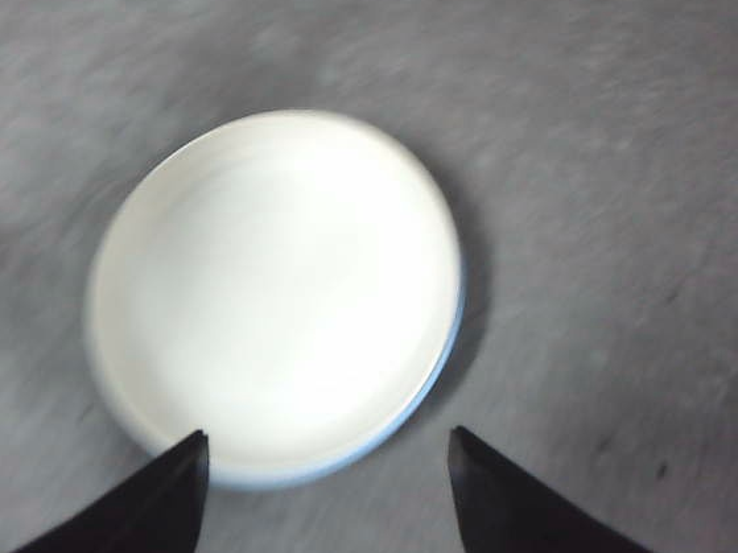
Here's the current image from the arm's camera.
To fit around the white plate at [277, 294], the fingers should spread 21.8 cm.
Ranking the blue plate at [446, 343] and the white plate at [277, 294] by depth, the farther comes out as the white plate.
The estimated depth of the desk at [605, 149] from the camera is 31.6 cm.
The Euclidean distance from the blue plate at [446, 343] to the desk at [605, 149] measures 14.2 cm.
